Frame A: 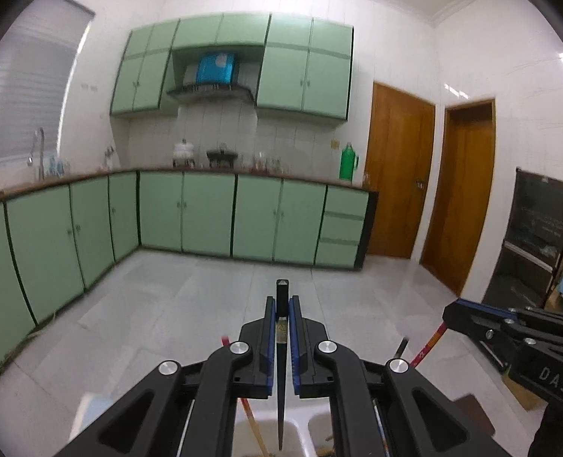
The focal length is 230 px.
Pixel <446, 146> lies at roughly 2.14 meters from the camera.
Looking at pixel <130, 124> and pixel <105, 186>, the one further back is pixel <130, 124>.
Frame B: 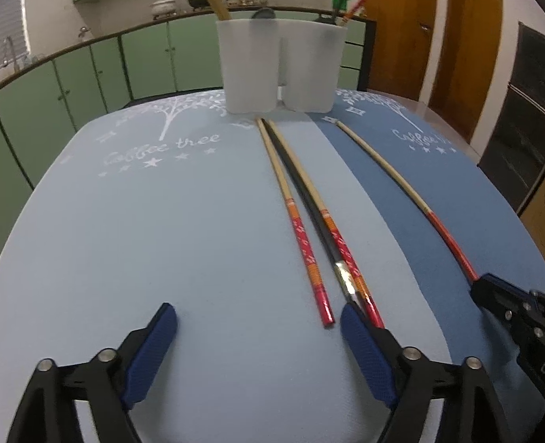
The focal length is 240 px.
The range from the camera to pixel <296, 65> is 0.24 meters.
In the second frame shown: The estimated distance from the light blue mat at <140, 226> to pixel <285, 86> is 0.24 meters.
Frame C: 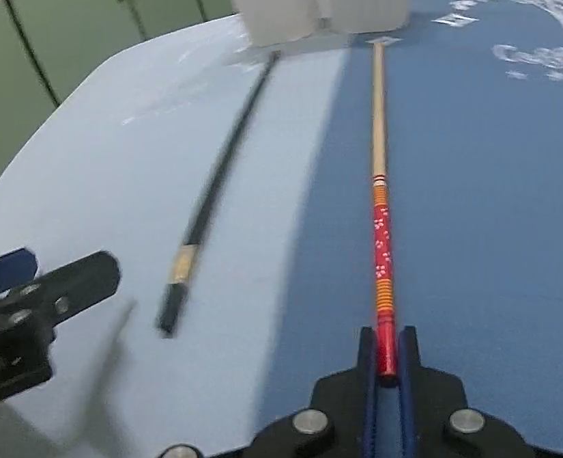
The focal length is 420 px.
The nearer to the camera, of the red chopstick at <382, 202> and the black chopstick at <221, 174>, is the red chopstick.
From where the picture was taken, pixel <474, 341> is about 0.12 meters away.
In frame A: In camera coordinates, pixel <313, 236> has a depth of 1.96 meters.
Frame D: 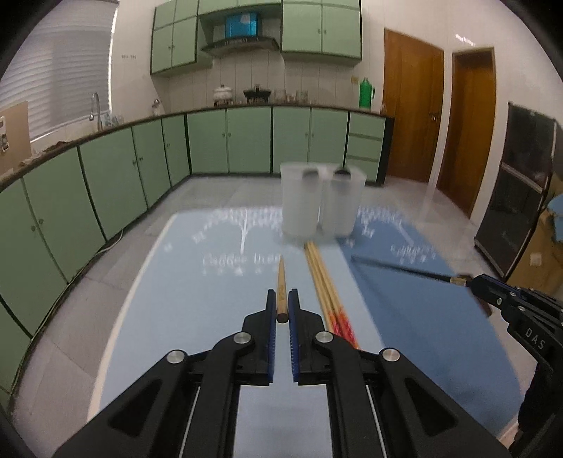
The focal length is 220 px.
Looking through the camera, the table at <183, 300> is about 0.28 meters away.
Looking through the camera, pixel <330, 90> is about 2.03 meters away.
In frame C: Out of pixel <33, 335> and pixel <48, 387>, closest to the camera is pixel <33, 335>.
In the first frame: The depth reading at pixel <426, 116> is 2.15 meters.
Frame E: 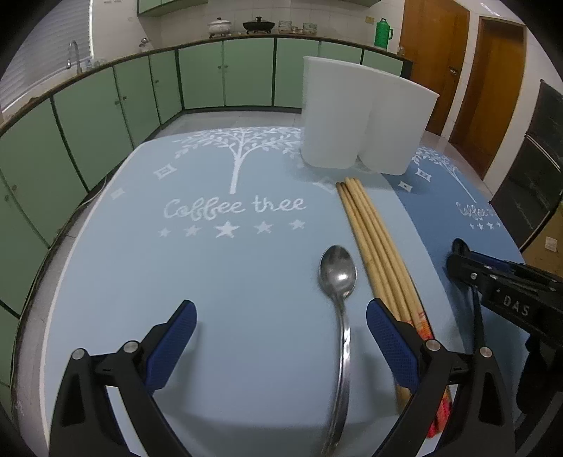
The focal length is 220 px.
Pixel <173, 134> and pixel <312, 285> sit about 1.84 meters from each other.
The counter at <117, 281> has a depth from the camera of 0.13 meters.
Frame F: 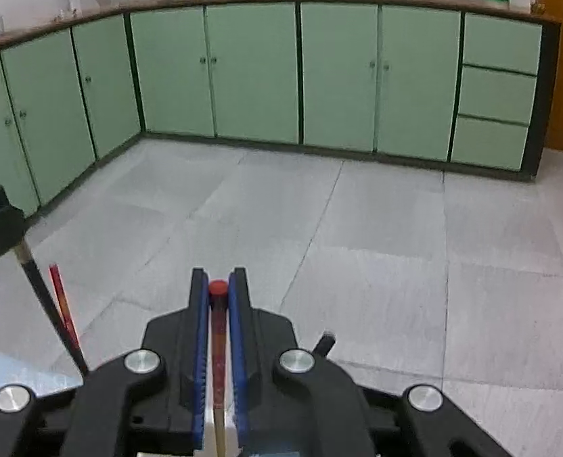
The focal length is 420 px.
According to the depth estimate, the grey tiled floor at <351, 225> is 1.55 meters from the camera.
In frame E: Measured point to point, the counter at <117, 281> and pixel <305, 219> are 0.17 meters apart.
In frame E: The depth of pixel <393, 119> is 0.18 meters.
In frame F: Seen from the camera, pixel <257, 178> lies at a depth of 1.86 meters.
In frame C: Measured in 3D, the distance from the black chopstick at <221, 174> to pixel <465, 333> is 0.15 meters.
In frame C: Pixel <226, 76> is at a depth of 0.31 meters.
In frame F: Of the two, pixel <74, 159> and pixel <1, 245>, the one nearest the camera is pixel <1, 245>.
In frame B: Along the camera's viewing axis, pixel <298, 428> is 0.08 meters out.
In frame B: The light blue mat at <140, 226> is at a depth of 0.15 meters.
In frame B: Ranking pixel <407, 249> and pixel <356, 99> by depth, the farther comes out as pixel <356, 99>.
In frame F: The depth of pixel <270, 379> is 0.08 meters.
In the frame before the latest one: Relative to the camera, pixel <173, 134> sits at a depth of 1.47 meters.
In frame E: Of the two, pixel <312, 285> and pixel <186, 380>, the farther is pixel <312, 285>.
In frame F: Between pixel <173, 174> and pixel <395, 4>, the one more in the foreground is pixel <395, 4>.
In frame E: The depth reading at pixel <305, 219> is 0.18 meters.
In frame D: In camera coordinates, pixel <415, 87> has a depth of 1.78 meters.
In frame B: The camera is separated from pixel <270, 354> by 0.10 meters.
